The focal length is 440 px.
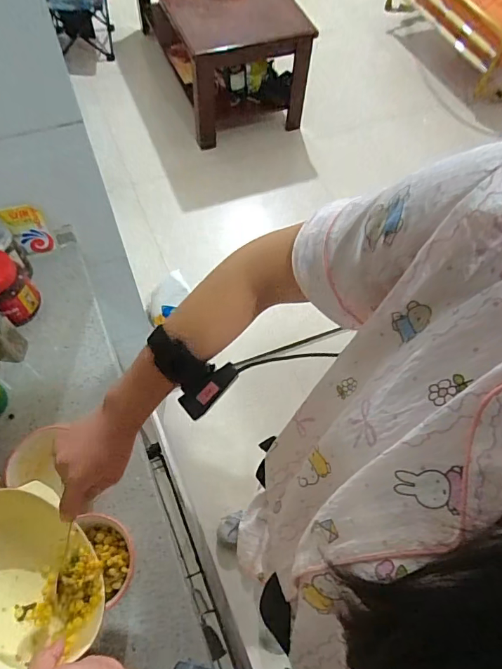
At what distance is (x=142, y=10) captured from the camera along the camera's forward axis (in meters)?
2.291

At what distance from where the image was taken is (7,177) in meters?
0.692

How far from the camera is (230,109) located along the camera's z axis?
6.503 feet

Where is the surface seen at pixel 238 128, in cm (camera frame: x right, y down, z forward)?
(-5.7, -90.3, 205.2)

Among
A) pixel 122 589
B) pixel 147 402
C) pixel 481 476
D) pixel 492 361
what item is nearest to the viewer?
pixel 481 476

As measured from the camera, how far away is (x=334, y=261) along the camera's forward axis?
341 mm

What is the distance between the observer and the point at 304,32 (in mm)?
1771

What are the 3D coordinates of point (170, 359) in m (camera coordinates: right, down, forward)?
(-0.082, 0.028, 0.447)

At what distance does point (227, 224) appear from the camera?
1.875 metres

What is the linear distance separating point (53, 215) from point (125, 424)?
19.29 inches

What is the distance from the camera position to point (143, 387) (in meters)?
0.451

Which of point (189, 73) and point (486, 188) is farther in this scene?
point (189, 73)

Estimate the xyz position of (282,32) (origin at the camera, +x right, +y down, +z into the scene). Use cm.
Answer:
(11.9, -112.5, 177.4)

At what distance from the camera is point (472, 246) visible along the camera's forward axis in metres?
0.249

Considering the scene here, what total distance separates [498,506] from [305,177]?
2221 mm

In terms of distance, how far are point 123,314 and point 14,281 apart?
0.441 metres

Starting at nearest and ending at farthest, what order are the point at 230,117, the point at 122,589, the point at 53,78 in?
the point at 122,589, the point at 53,78, the point at 230,117

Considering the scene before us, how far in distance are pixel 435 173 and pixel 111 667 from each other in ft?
1.520

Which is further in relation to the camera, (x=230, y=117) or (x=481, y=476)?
(x=230, y=117)

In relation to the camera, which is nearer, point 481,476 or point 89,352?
point 481,476

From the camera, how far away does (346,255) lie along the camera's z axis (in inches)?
13.09

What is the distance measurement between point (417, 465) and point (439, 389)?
45 mm

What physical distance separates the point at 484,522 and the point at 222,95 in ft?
6.680
